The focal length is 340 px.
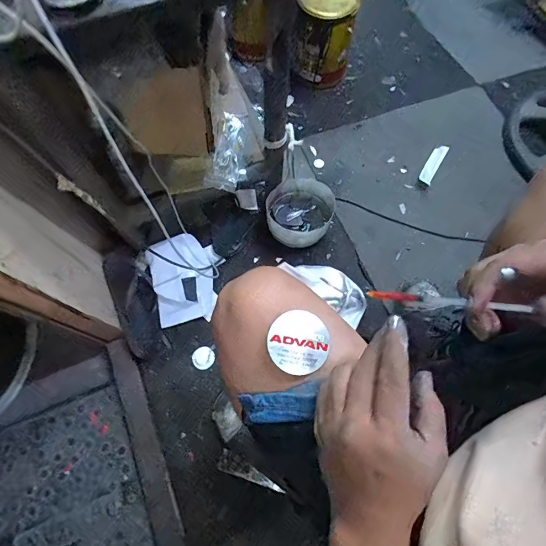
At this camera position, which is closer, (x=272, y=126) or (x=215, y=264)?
(x=272, y=126)

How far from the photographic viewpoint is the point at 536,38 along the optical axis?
47.80 inches

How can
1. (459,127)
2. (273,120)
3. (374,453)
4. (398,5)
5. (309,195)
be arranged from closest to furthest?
(374,453)
(273,120)
(309,195)
(459,127)
(398,5)

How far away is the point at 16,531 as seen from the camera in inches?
24.86

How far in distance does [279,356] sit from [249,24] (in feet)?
3.218

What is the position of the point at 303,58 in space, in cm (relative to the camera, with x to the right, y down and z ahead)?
(8.3, -59.5, 95.4)

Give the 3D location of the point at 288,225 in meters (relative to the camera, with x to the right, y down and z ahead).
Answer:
(0.036, -0.113, 0.825)

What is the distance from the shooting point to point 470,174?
1070mm

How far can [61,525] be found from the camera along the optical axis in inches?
24.93

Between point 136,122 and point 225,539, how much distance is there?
783mm

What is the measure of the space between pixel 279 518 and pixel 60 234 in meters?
0.656

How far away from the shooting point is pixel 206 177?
727 millimetres

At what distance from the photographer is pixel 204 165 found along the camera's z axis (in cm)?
72.0

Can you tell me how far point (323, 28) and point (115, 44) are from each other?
588 millimetres

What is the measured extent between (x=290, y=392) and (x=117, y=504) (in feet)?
1.827

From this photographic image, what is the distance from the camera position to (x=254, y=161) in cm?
76.7

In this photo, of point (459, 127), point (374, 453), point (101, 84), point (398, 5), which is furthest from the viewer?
point (398, 5)

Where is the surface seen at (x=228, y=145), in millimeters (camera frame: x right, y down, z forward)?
(-98, -283, 762)

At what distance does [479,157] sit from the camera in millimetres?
1013

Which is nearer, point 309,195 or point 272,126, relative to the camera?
point 272,126

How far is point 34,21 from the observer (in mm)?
311

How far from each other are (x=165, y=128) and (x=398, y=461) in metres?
0.642

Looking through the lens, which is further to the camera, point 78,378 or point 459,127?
point 459,127
